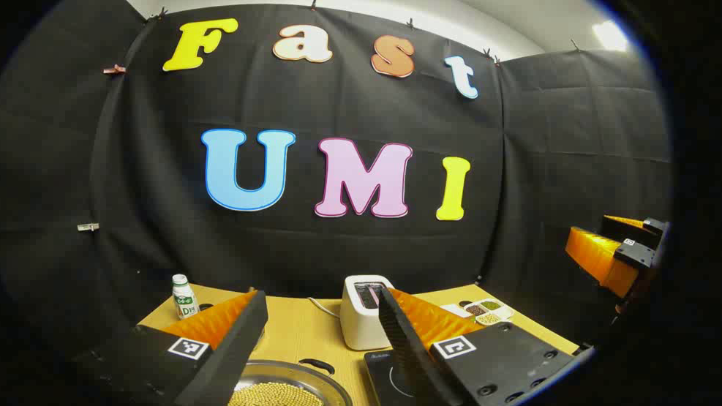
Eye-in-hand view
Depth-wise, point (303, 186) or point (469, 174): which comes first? point (303, 186)
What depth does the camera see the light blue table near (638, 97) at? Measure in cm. Not visible.
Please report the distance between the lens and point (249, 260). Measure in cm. 78.5
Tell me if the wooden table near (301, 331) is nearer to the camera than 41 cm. No.
